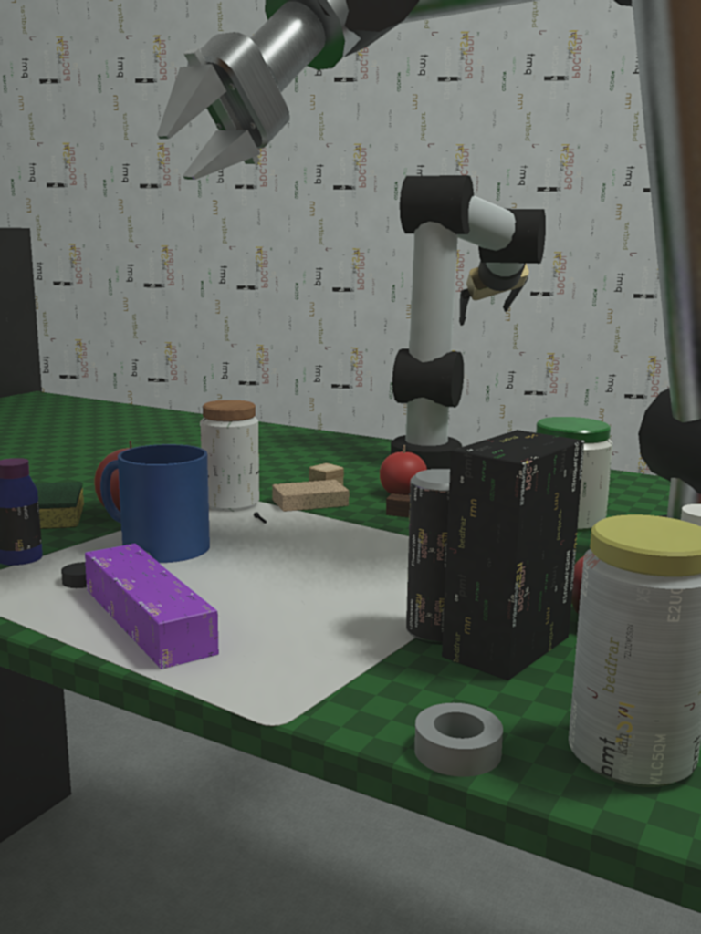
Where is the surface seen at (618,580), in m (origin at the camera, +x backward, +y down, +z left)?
(-0.513, 0.065, -0.153)

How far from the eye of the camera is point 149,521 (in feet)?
2.889

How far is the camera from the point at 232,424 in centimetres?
102.9

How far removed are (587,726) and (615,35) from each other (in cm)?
301.5

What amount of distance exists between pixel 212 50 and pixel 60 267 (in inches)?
116.36

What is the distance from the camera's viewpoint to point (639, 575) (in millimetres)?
509

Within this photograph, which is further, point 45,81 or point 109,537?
point 45,81

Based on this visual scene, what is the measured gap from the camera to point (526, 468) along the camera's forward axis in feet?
2.065

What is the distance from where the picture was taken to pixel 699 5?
2.359 feet

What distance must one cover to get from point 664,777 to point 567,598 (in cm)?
20.6

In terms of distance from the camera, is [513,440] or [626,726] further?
[513,440]

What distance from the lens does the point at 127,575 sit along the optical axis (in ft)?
2.476

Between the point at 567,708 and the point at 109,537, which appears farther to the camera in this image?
the point at 109,537

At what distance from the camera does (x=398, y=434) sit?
342.6 cm

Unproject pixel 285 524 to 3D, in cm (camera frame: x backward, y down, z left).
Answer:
(-101.3, 6.5, 7.3)

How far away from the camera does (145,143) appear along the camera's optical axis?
10.744ft

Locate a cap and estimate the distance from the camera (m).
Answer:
(74, 575), 0.822 m

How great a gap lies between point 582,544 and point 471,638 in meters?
0.330
